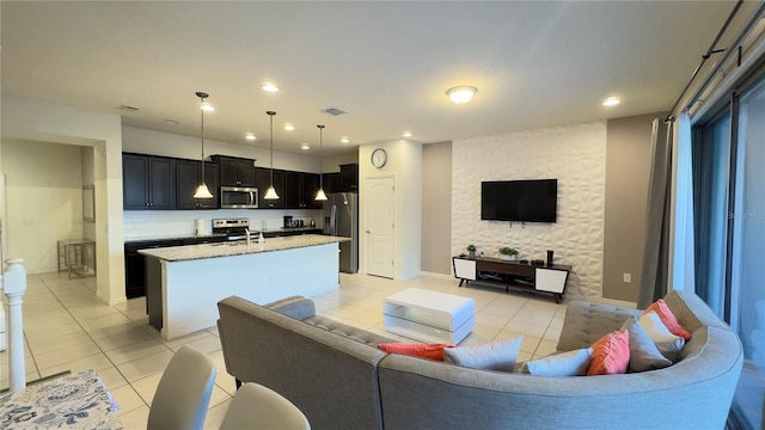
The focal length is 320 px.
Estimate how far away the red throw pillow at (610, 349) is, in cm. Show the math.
Opposite edges: (613, 331), (612, 374)
Real size ≈ 19.0 cm
Size in the image = sqrt((613 - 612)^2 + (374 - 331)^2) = 43 px
Distance from the camera = focal length * real size / size in the image = 320 * 19.0 / 43 = 141.4 cm
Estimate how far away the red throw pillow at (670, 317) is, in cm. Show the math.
Opposite edges: (646, 308), (691, 337)
Real size ≈ 32.2 cm
Size in the image = sqrt((691 - 646)^2 + (337 - 308)^2) = 54 px
Distance from the camera = focal length * real size / size in the image = 320 * 32.2 / 54 = 190.8 cm
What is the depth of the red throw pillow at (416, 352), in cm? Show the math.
Opposite edges: (377, 345), (445, 355)
Real size ≈ 33.9 cm
Size in the image = sqrt((445 - 377)^2 + (355 - 345)^2) = 69 px
Distance from the camera = focal length * real size / size in the image = 320 * 33.9 / 69 = 157.2 cm
